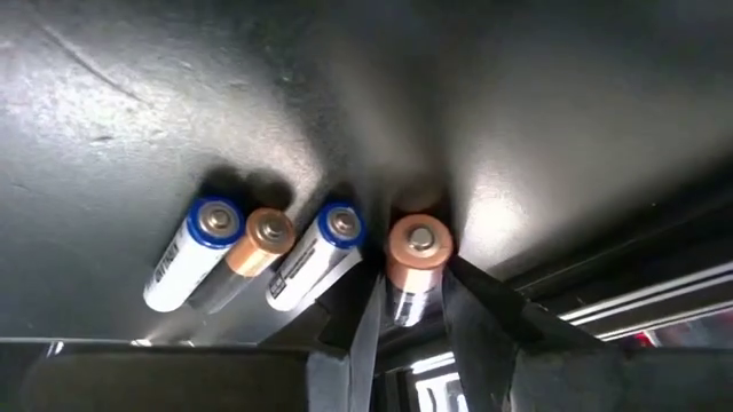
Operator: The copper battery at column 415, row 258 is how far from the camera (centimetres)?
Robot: 8.7 centimeters
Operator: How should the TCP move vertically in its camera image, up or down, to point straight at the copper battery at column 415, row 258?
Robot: up
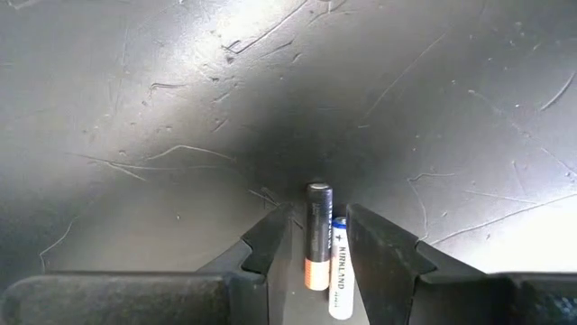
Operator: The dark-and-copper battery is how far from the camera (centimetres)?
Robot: 11.2 centimeters
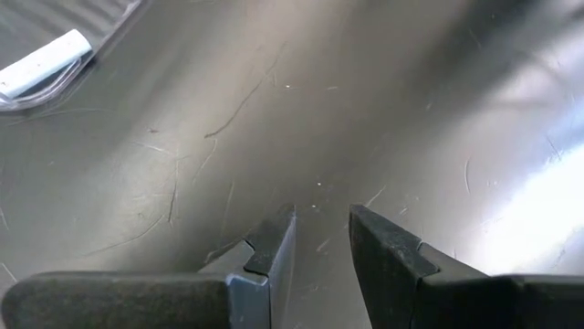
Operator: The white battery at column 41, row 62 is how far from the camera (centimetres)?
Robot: 13.5 centimeters
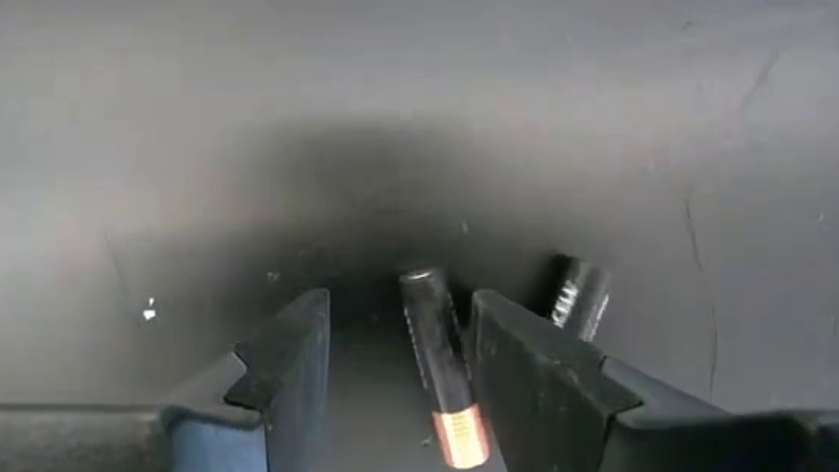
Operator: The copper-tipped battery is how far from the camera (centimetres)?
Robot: 10.5 centimeters
